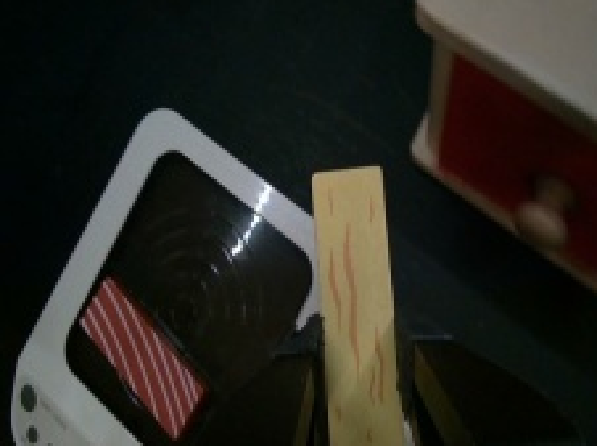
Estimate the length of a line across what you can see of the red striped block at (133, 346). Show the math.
Real size ~ 7.9 cm
Opposite edges: (94, 298), (188, 412)
Size in the image = sqrt((188 - 94)**2 + (412 - 298)**2) = 148 px
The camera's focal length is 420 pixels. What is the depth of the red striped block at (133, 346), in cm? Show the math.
Depth = focal length * real size / size in the image = 420 * 7.9 / 148 = 22.4 cm
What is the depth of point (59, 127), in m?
0.301
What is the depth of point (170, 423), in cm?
22.1
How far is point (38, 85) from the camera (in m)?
0.313
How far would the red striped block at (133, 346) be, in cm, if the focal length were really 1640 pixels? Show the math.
Depth = focal length * real size / size in the image = 1640 * 7.9 / 148 = 87.5 cm
